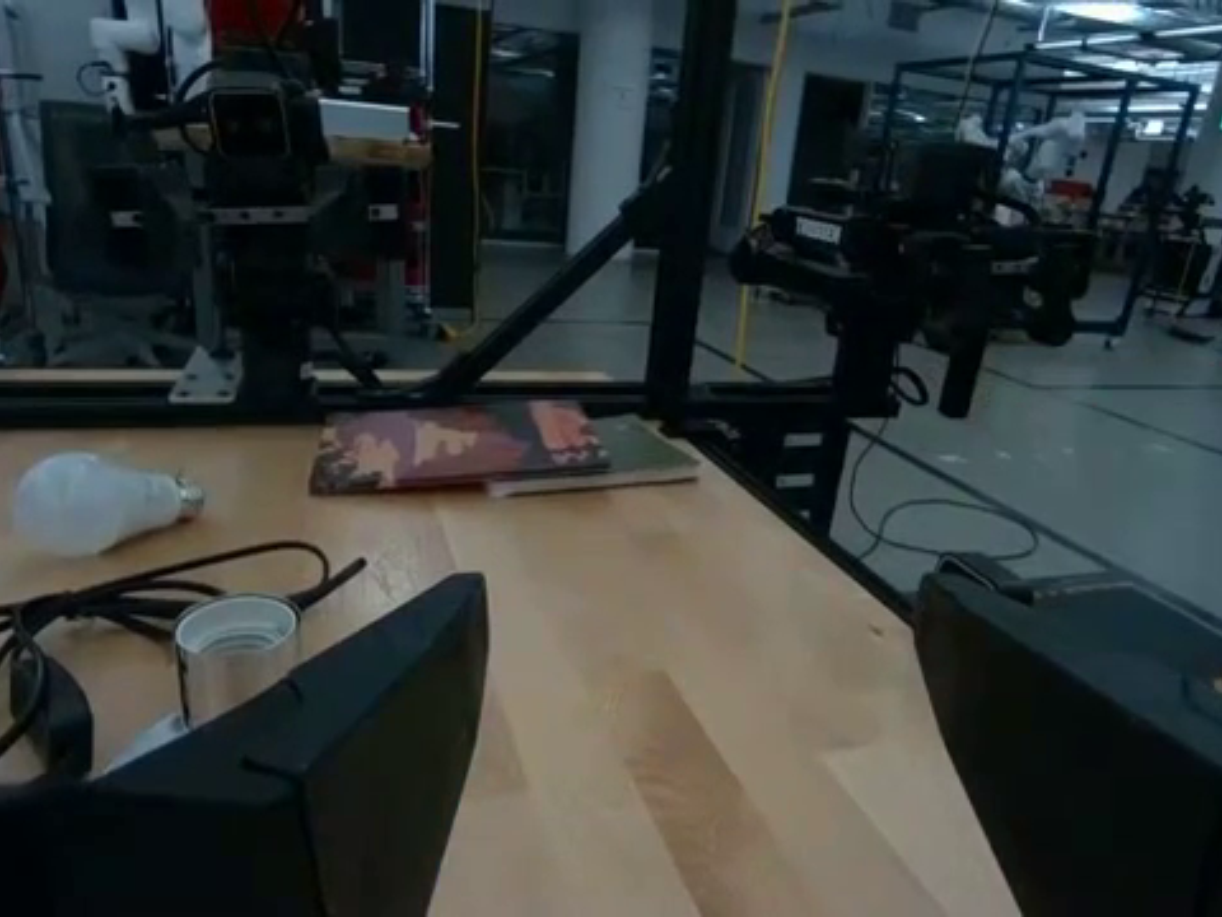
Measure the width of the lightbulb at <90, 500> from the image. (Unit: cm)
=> ~5 cm
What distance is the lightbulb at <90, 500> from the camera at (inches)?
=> ~18 in
